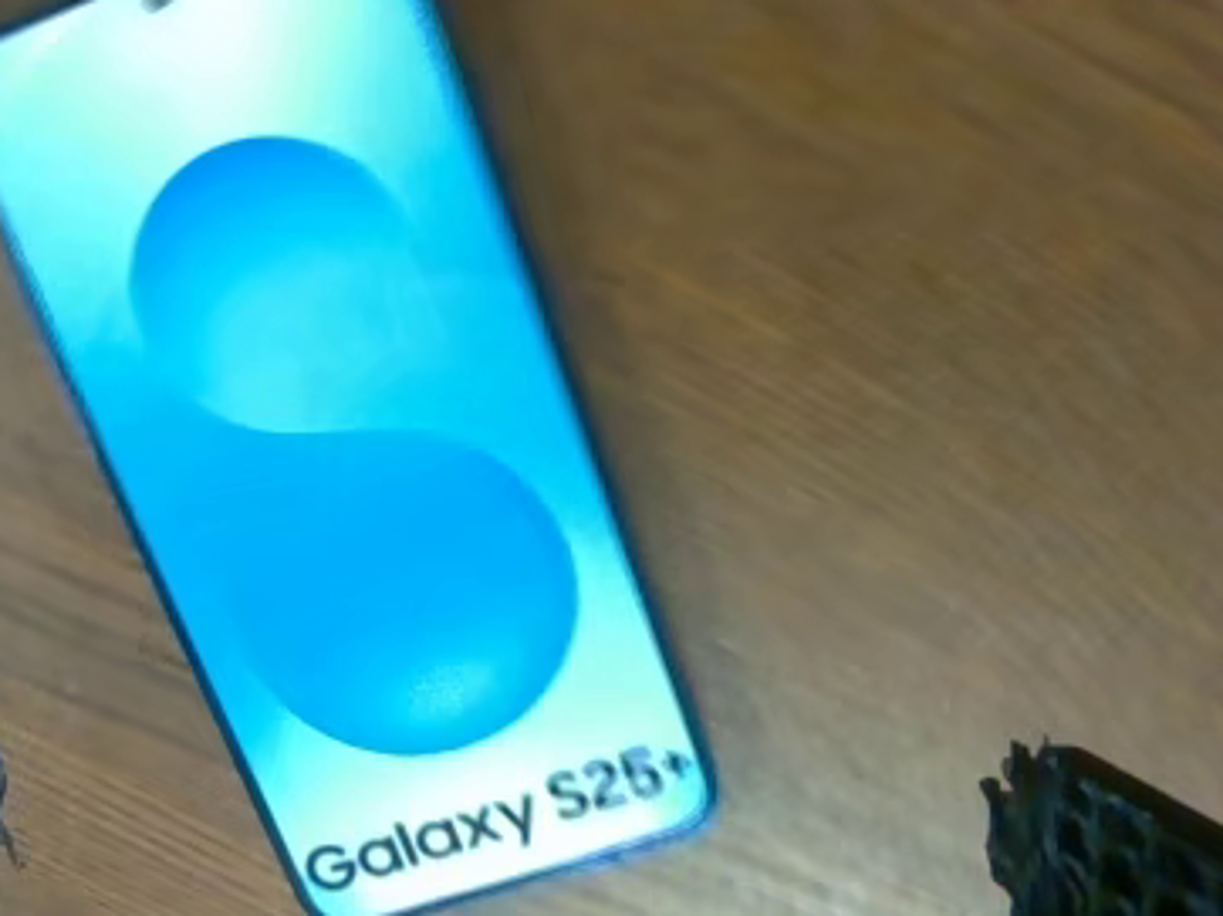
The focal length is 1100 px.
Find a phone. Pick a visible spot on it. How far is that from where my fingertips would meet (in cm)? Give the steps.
Where the fingertips would meet: at (507, 799), depth: about 9.5 cm
Phone: at (214, 123), depth: about 16.3 cm
Forward = object depth - fingertip depth = 16.3 - 9.5 = 6.8 cm
Right of the fingertips: about -4.4 cm
Down from the fingertips: about -7.7 cm
Total distance = sqrt(forward^2 + right^2 + down^2) = sqrt(6.8^2 + (-4.4)^2 + (-7.7)^2) = 11.2 cm
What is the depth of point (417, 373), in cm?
16.9
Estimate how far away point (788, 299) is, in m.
0.18
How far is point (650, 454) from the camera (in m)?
0.18
